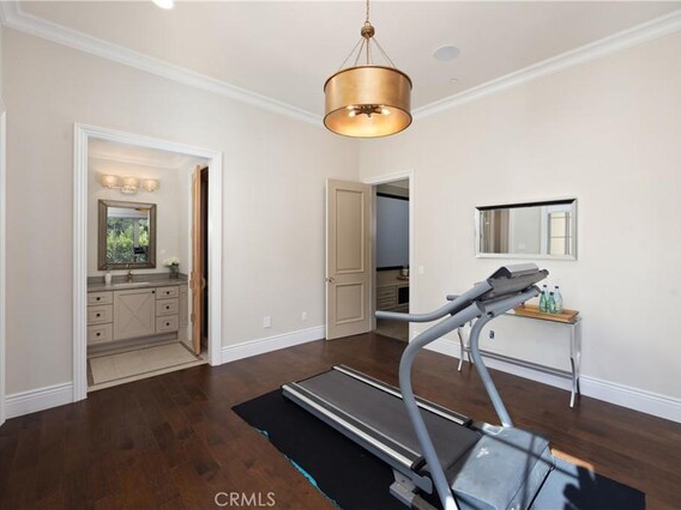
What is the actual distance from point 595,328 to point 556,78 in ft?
7.85

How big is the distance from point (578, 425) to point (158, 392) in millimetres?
3534

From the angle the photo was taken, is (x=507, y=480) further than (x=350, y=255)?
No

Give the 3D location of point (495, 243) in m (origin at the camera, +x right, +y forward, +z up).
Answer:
(1.71, 3.60, 0.13)

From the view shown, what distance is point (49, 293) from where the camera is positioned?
2.74 metres

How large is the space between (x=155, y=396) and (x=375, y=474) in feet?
6.92

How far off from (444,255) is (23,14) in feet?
14.5

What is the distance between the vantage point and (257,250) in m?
4.02

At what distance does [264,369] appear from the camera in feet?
11.8

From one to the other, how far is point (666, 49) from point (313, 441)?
13.3ft

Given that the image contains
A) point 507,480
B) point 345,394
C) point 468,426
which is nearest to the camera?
point 507,480

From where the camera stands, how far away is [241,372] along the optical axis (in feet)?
11.5

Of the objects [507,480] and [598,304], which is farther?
[598,304]

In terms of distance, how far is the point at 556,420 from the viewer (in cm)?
256

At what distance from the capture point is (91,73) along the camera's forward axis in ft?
9.58

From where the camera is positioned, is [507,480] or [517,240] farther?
[517,240]

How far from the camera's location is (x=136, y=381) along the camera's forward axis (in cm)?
327

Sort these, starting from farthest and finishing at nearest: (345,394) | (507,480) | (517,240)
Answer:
(517,240) > (345,394) > (507,480)

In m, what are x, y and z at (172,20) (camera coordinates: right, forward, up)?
(-1.35, 2.63, 1.88)

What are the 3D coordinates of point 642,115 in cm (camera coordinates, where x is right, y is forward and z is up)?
(249, 270, 115)

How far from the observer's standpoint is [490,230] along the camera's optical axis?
11.9ft

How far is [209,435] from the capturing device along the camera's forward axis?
236 cm

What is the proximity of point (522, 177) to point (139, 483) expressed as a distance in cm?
402
